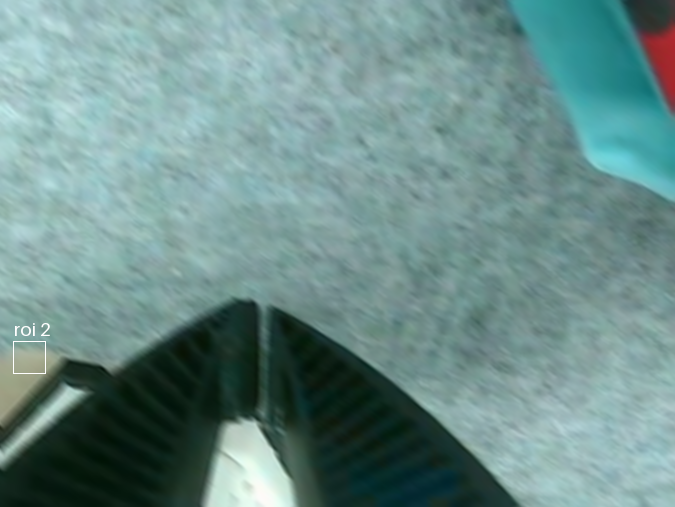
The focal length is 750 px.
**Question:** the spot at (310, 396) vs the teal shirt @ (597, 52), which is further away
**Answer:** The teal shirt @ (597, 52)

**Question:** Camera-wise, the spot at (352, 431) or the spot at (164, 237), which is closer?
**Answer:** The spot at (352, 431)

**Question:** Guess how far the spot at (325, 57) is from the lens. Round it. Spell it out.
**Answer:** Seventeen centimetres

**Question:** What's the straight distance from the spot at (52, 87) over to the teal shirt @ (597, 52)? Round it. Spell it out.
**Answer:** Thirteen centimetres

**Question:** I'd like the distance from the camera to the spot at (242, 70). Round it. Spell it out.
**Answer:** Eighteen centimetres

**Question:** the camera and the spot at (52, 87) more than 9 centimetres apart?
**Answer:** Yes

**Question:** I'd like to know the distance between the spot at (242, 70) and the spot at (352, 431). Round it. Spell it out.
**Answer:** Ten centimetres

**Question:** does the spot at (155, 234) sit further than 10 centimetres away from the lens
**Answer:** Yes

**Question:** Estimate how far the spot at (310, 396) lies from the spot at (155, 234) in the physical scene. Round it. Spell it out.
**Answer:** Eleven centimetres

